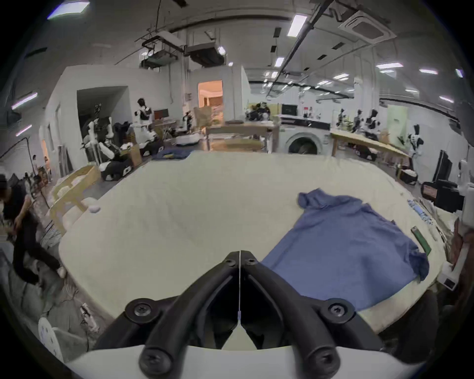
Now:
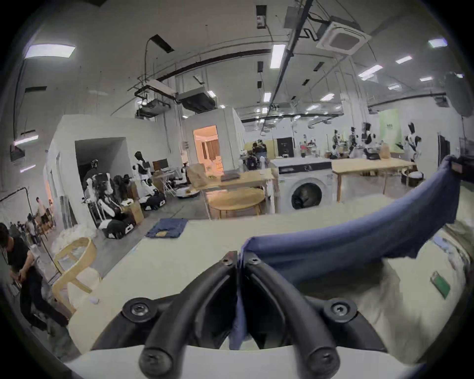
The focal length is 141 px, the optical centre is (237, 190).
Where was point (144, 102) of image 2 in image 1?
[150, 53]
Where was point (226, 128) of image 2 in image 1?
[232, 84]
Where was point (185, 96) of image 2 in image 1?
[193, 49]
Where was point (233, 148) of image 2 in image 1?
[236, 104]
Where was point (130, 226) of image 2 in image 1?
[128, 168]
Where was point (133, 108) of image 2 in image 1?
[138, 59]
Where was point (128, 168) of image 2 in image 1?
[129, 116]
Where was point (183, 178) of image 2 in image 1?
[184, 127]
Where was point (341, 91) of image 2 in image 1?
[356, 75]
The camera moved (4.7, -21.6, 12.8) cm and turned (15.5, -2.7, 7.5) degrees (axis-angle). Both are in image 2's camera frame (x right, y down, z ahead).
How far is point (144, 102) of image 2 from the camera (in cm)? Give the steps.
In image 1: (150, 53)
Lens distortion: too large to triangulate
Depth by eye ≈ 389.1 cm
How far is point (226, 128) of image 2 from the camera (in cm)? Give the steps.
In image 1: (232, 84)
Lens distortion: too large to triangulate
Depth by eye ≈ 576.9 cm
